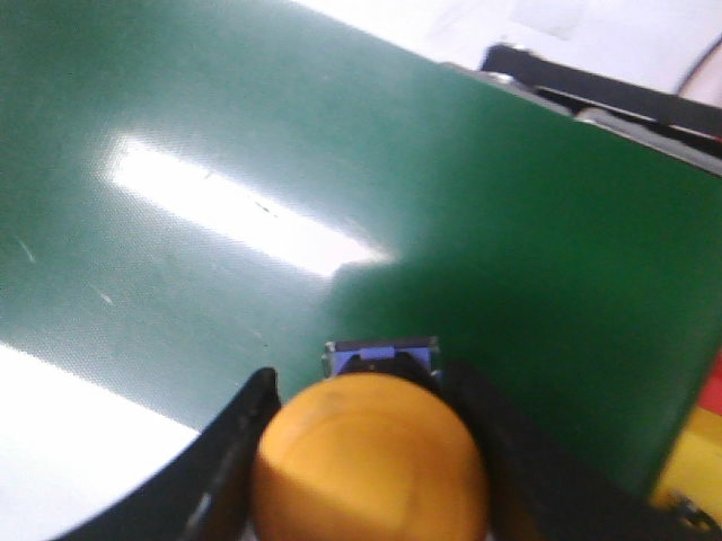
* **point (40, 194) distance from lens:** 19.4cm
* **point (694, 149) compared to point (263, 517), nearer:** point (263, 517)
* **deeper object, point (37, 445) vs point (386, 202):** point (37, 445)
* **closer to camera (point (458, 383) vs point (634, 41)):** point (458, 383)
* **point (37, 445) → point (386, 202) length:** 20.8cm
